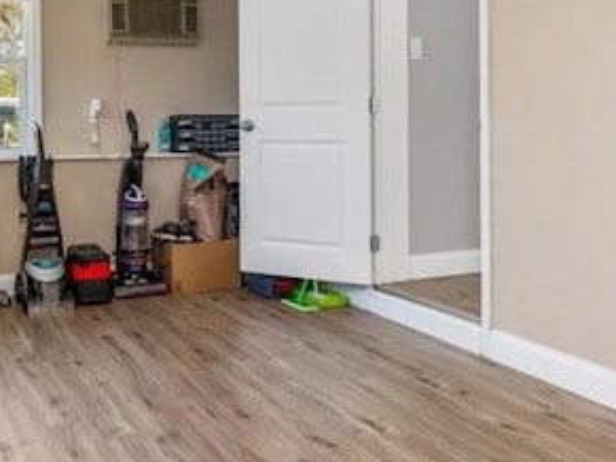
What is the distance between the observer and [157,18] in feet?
15.6

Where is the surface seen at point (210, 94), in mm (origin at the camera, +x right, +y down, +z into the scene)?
(-659, -923, 5076)

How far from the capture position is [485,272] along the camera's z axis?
3.41 m

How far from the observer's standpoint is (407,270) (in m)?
4.41

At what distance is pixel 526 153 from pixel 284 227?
5.24ft

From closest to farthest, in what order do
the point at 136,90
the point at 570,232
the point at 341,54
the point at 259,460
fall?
the point at 259,460 < the point at 570,232 < the point at 341,54 < the point at 136,90

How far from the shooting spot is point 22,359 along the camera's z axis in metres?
3.35

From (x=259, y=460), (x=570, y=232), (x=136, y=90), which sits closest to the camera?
(x=259, y=460)

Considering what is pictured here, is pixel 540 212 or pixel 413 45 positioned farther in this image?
pixel 413 45

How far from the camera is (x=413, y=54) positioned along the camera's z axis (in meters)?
4.29

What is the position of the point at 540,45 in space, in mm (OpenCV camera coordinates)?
(902, -731, 3063)

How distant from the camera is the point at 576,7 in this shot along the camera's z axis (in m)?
2.89

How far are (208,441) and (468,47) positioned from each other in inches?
115

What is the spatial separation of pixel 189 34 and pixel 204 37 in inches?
5.2

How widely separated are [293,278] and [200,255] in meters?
0.58

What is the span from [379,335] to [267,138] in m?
1.29

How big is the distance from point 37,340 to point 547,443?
2274 mm

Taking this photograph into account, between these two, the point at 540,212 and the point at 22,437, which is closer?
the point at 22,437

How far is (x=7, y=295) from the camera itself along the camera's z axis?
4.24 m

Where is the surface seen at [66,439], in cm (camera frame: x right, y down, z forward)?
(-79, 68, 254)

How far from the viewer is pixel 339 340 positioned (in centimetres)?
373

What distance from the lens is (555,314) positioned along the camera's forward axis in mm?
3140

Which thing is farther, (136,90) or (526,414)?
(136,90)
